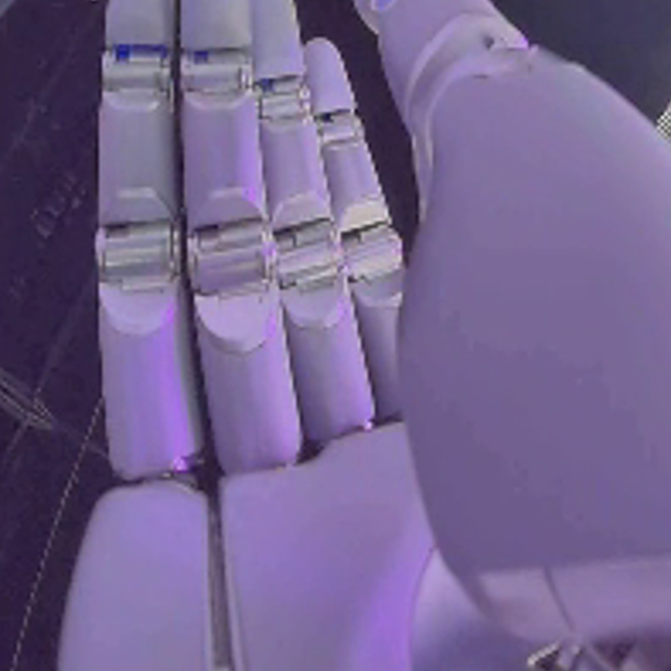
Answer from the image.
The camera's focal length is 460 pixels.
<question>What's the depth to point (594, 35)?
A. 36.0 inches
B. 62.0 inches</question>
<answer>A</answer>
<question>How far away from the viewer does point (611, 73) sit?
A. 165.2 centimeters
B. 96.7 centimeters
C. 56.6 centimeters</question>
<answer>B</answer>
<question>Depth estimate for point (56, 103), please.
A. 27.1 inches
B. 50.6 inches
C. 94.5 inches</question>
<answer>A</answer>
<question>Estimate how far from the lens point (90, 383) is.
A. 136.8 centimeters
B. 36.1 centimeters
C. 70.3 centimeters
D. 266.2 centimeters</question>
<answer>C</answer>
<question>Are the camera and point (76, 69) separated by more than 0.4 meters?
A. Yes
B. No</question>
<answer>A</answer>
